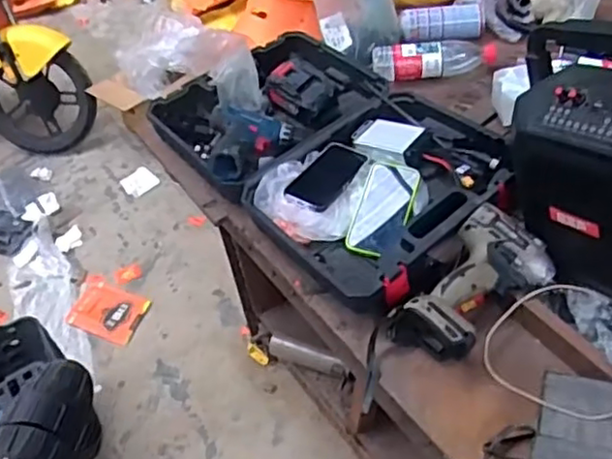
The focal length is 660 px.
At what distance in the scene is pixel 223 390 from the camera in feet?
5.38

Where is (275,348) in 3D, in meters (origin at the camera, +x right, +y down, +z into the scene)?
(-0.064, 0.249, 1.389)

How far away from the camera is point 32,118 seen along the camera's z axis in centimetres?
224.2

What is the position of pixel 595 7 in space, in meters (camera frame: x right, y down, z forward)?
(0.544, -0.418, 1.232)

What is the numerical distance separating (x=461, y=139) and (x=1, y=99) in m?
1.80

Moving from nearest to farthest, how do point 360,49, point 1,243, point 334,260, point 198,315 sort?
point 334,260, point 360,49, point 198,315, point 1,243

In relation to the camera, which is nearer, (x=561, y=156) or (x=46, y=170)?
(x=561, y=156)

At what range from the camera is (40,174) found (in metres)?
2.21

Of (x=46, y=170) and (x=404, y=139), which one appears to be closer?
(x=404, y=139)

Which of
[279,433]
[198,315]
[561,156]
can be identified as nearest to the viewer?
[561,156]

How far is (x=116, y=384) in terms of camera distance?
5.510ft

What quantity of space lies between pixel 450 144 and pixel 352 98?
0.24 meters

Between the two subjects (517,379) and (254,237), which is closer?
(517,379)

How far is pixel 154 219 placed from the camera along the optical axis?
2.06 meters

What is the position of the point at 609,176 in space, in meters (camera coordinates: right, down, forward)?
(0.321, -0.056, 0.691)

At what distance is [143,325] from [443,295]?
1.16 meters

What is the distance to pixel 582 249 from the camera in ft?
2.65

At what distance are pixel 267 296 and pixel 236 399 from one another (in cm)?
30.5

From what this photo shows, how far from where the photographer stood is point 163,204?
82.27 inches

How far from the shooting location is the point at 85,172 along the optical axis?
220.7cm

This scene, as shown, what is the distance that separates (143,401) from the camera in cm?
165.2

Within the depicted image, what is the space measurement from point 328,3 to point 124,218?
1089 millimetres

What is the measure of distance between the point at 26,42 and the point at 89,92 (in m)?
0.24
